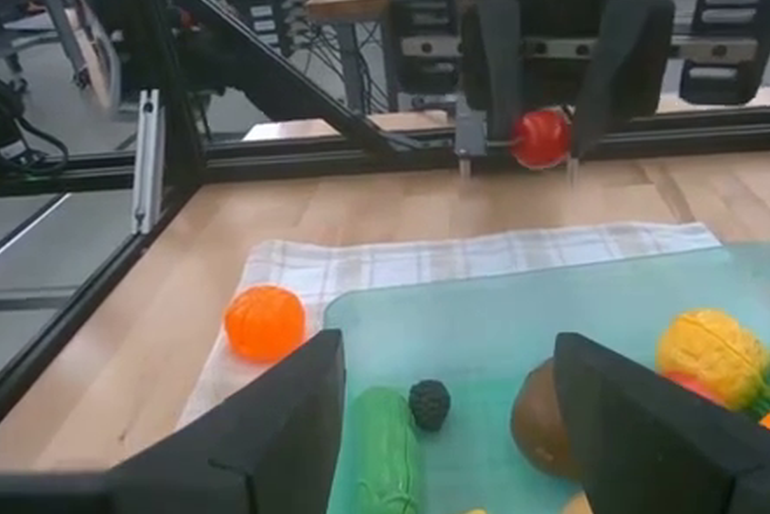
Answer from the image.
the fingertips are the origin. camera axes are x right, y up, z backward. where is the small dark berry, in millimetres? 4, -52, -193
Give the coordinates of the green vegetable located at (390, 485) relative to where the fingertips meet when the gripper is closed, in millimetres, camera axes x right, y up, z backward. -15, -78, -143
